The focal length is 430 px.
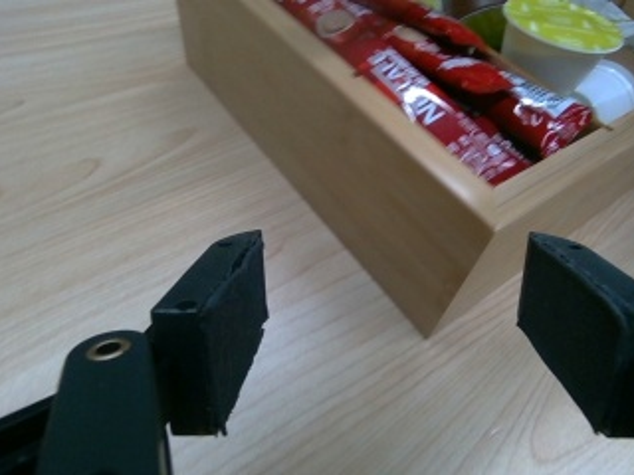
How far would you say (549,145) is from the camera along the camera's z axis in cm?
15.4

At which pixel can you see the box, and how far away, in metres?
(369, 169), 0.159 metres

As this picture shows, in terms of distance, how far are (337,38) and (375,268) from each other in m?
0.096

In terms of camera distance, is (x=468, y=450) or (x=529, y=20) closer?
(x=468, y=450)

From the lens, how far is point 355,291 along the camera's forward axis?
0.189 metres

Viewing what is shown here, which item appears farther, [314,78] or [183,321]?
[314,78]

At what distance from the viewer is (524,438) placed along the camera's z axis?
154mm

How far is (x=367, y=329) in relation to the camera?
0.585ft

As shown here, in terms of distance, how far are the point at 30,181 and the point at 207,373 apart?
19.1cm

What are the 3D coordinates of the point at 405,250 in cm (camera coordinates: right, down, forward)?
(3.4, 0.5, 16.1)

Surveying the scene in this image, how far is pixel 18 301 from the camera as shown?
17.5 centimetres

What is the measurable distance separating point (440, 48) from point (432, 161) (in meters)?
0.067

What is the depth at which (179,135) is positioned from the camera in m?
0.241

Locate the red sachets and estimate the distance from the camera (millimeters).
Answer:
[428, 90], 155 millimeters

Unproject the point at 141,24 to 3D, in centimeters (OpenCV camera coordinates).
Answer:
(-12.0, -14.7, 30.7)

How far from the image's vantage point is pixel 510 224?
0.124 metres

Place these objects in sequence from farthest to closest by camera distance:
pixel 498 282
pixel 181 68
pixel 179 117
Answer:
1. pixel 181 68
2. pixel 179 117
3. pixel 498 282

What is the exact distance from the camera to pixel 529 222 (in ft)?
0.450

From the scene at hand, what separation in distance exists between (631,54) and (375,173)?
15.1 centimetres
